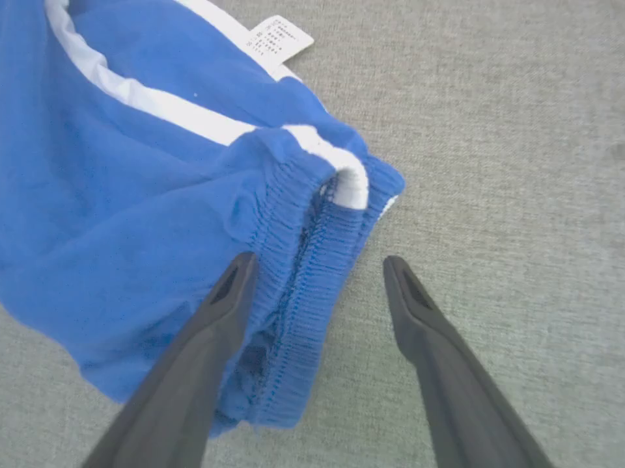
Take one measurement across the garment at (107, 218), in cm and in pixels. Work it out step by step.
Real span ≈ 14.4 cm
Edges: (25, 324), (241, 48)
Span in pixels = √((241 - 25)² + (324 - 48)²) = 350 px
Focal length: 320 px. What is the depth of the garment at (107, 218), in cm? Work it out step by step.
Distance from the camera = focal length × real span / span in pixels = 320 × 14.4 / 350 = 13.2 cm
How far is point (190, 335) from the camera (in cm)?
7.4
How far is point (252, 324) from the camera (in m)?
0.104
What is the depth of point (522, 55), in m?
0.131
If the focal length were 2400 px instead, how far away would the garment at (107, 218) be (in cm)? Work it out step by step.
Distance from the camera = focal length × real span / span in pixels = 2400 × 14.4 / 350 = 98.7 cm
